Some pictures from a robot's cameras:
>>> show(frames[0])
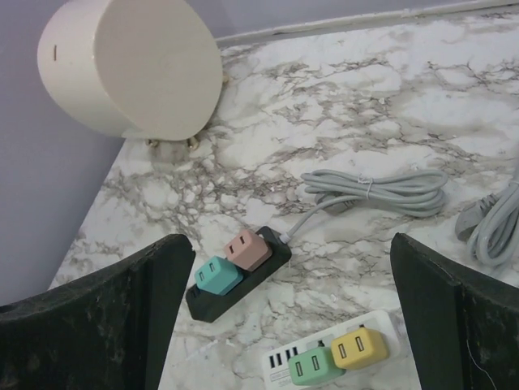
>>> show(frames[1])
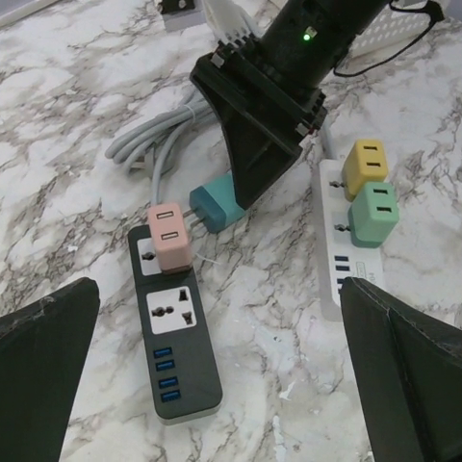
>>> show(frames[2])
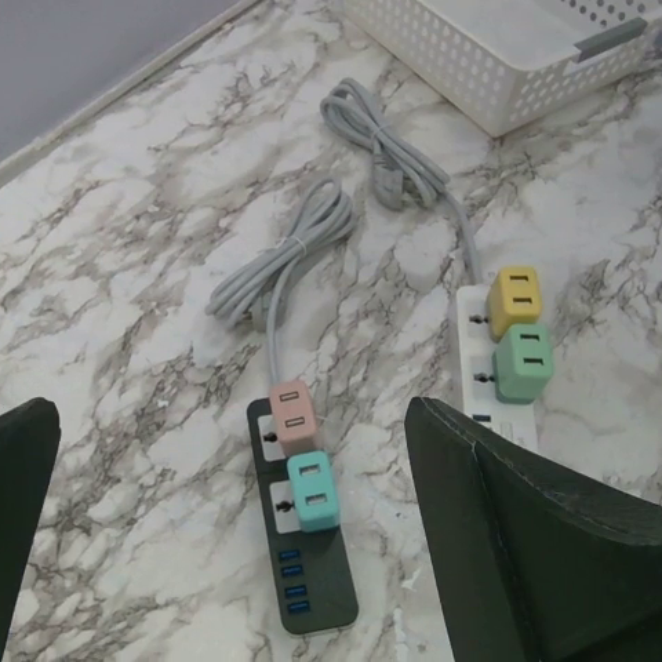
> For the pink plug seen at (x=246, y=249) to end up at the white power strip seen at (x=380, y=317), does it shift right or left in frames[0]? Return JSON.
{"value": "right"}
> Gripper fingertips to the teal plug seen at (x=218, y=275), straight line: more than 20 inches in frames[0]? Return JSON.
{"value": false}
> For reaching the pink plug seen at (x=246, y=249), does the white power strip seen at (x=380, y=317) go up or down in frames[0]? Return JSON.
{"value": "up"}
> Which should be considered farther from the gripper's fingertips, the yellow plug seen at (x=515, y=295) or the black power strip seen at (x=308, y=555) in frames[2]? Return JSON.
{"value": "yellow plug"}
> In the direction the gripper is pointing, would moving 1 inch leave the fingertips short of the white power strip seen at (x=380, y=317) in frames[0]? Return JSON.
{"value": true}
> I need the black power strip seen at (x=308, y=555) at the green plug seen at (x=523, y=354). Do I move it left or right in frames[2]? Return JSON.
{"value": "right"}
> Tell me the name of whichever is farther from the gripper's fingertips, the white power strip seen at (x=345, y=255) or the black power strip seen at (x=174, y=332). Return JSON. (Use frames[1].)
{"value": "white power strip"}
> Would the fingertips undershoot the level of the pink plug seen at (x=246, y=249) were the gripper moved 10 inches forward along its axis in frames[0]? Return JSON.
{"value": false}
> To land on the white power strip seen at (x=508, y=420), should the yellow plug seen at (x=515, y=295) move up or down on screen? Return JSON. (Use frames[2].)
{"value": "down"}
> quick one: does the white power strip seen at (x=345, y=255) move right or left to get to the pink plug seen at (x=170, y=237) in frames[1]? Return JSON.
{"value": "left"}
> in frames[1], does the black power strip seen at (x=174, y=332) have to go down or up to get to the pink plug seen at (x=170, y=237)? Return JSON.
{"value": "up"}
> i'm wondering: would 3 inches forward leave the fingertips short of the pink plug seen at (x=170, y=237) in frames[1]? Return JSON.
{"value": true}
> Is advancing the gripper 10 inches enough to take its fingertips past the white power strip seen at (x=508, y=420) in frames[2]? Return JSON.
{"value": true}
